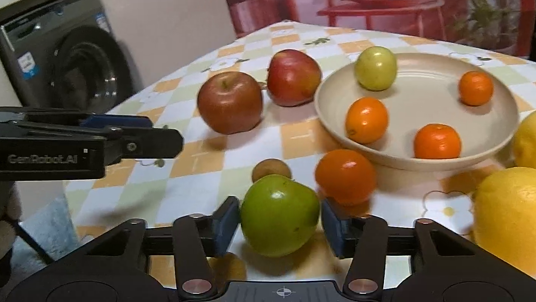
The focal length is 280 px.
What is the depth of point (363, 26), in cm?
87.4
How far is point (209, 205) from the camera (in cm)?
21.6
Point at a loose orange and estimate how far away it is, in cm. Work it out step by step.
Position in the image: (345, 176)
Endpoints: (321, 157), (370, 197)
Apparent size = sqrt((370 - 321)**2 + (197 - 157)**2) = 63 px
Physical size ~ 4.2 cm
Depth = focal length * physical size / apparent size = 280 * 4.2 / 63 = 18.7 cm
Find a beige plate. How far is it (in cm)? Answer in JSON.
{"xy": [498, 96], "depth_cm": 21.8}
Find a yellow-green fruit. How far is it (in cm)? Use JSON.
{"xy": [375, 68], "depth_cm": 27.3}
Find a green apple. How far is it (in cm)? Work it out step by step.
Position in the image: (280, 217)
Endpoints: (241, 203), (314, 232)
Apparent size = sqrt((314 - 241)**2 + (232 - 203)**2) = 79 px
Physical size ~ 4.0 cm
Depth = focal length * physical size / apparent size = 280 * 4.0 / 79 = 14.2 cm
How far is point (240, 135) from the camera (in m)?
0.289
